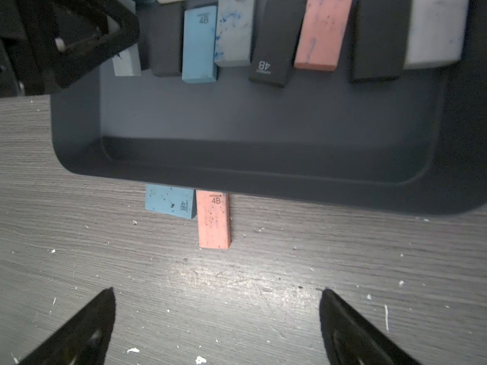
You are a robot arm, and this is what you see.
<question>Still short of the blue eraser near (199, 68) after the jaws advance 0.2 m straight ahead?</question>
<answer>No</answer>
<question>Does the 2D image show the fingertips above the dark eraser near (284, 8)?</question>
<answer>No</answer>
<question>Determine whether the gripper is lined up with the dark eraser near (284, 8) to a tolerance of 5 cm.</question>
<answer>No</answer>
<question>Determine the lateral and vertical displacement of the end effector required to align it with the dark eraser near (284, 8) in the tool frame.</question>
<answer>Right: 0.039 m, up: 0.119 m</answer>
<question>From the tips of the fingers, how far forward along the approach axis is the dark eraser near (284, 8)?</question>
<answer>Approx. 0.103 m</answer>
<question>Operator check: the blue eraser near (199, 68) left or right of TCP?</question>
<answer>Left</answer>
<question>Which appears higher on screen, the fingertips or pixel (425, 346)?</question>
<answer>The fingertips</answer>
